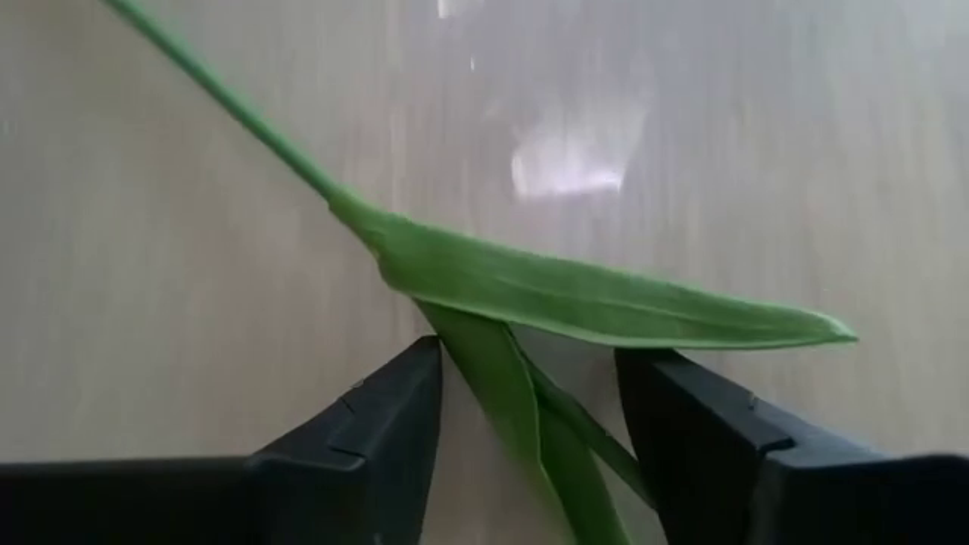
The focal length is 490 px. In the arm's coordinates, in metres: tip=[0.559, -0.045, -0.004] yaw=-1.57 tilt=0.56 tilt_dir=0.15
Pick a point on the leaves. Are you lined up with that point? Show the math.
Leaves: pixel (521, 409)
Spot straight below the gripper: (540, 356)
Error right in the image ≈ -0.004 m
Error up in the image ≈ -0.010 m
Image right, in the arm's axes = (cos(yaw), sin(yaw)) = (cos(-1.57), sin(-1.57)) = (0.001, -1.000)
Image up, in the arm's axes = (-sin(yaw), cos(yaw)) = (1.000, 0.001)
Move = error right * image right + error up * image up = -0.004 * (0.001, -1.000) + (-0.010) * (1.000, 0.001) = (-0.010, 0.004) m
Target = tip + move = (0.559, -0.045) + (-0.010, 0.004) = (0.549, -0.041) m
Length of the move = sqrt((-0.010)^2 + 0.004^2) = 0.011 m
Lined up (within 0.02 m)? 0.011 < 0.02, so yes
